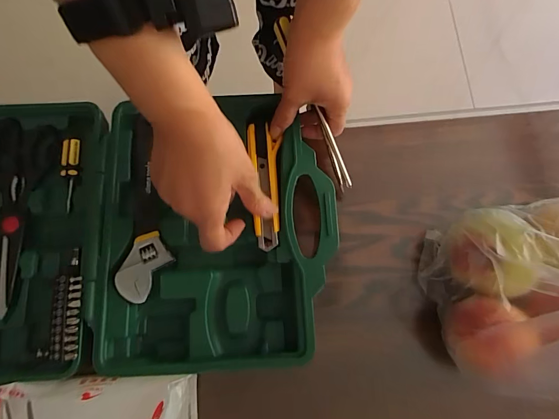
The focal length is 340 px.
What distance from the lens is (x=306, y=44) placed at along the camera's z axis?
0.29 metres

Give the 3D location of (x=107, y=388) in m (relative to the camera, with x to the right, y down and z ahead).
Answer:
(-0.155, 0.162, 0.311)

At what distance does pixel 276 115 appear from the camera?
0.36 metres

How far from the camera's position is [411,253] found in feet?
1.21

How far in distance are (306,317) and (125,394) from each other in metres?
0.17

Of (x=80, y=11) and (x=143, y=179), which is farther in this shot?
(x=143, y=179)

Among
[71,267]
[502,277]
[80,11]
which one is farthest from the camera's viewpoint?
[71,267]

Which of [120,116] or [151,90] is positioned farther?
[120,116]

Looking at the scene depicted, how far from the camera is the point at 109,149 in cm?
36.3

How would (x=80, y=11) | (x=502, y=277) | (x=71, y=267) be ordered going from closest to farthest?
(x=80, y=11) < (x=502, y=277) < (x=71, y=267)

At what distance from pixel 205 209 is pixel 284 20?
0.21 m

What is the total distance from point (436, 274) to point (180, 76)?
0.982 ft

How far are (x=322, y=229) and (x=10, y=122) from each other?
1.184ft

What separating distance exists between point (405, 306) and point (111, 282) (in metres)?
0.30

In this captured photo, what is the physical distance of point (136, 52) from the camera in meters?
0.21

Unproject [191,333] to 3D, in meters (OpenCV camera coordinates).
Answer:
(-0.083, 0.117, 0.325)

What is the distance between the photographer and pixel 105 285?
12.86 inches

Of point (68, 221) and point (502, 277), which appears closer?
point (502, 277)

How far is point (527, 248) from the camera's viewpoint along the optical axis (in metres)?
0.29

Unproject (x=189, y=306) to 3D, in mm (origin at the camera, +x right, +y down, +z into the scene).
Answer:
(-86, 93, 332)

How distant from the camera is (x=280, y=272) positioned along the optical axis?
1.136ft

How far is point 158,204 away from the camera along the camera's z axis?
13.89 inches

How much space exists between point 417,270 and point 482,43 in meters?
2.07
